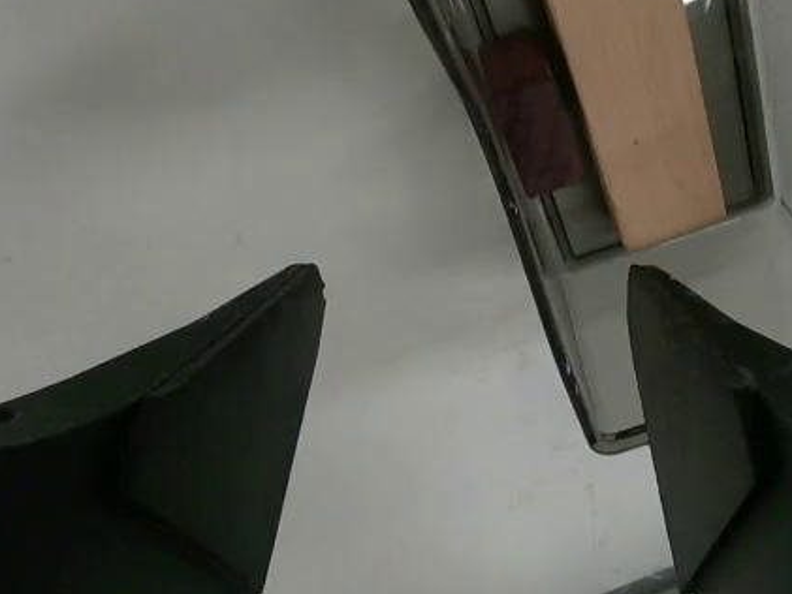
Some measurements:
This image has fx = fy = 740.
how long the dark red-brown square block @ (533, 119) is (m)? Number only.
0.040
